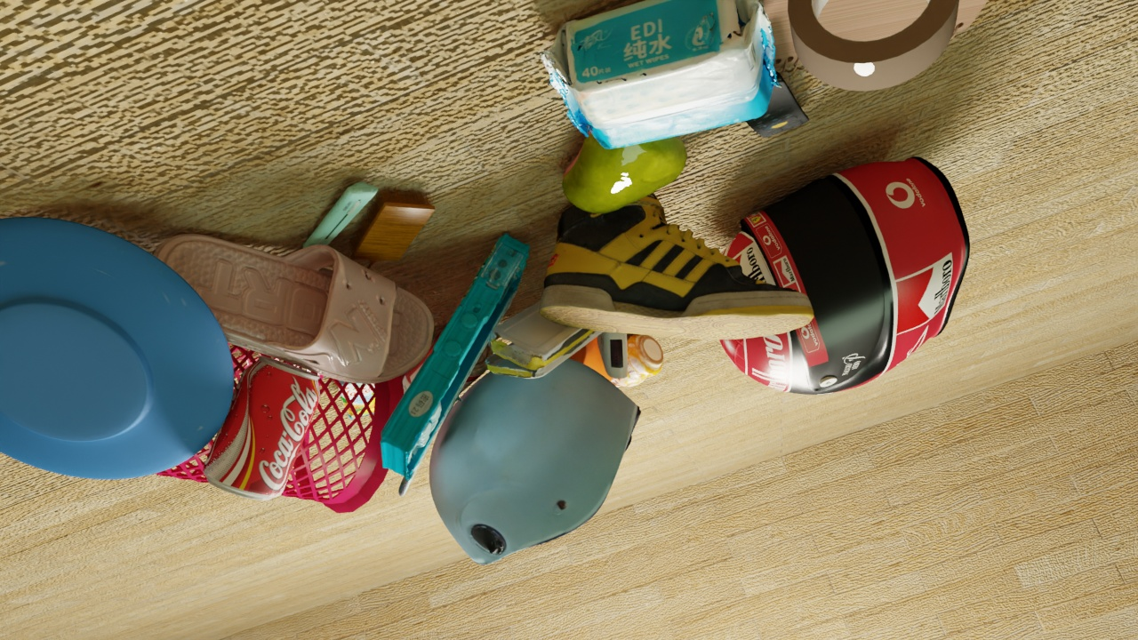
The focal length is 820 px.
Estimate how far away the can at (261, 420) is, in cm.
65.7
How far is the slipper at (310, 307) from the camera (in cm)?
65.0
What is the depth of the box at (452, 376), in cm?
77.7
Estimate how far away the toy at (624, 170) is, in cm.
65.2
